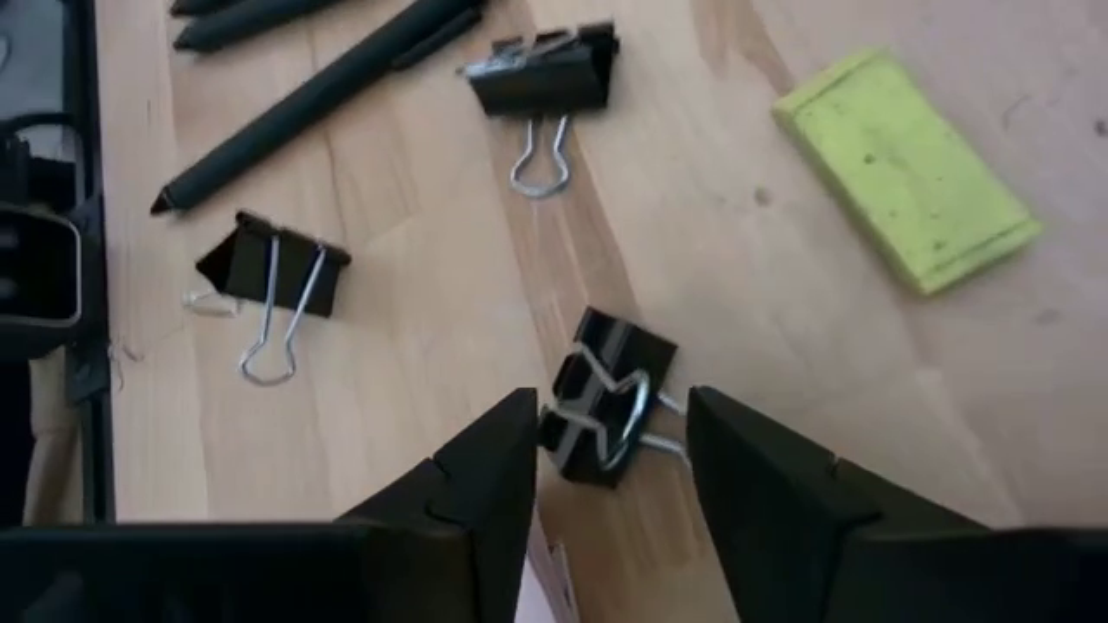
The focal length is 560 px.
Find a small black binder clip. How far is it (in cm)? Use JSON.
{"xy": [613, 371], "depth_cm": 11.3}
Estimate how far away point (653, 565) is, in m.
0.110
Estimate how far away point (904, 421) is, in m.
0.098
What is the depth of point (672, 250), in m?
0.120
